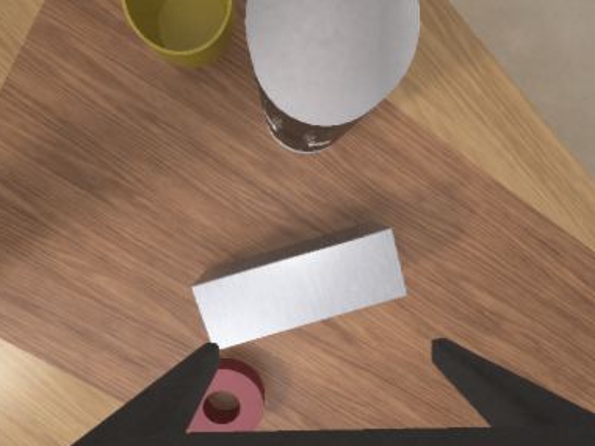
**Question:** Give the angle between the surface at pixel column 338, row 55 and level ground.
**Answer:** 63 degrees

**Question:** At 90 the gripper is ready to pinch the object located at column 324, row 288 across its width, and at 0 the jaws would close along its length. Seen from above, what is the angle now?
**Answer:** 15 degrees

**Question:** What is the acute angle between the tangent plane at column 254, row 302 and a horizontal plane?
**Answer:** 0 degrees

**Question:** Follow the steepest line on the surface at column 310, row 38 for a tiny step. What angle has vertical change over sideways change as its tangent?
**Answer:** 63 degrees

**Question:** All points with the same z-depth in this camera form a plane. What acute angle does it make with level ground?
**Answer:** 6 degrees

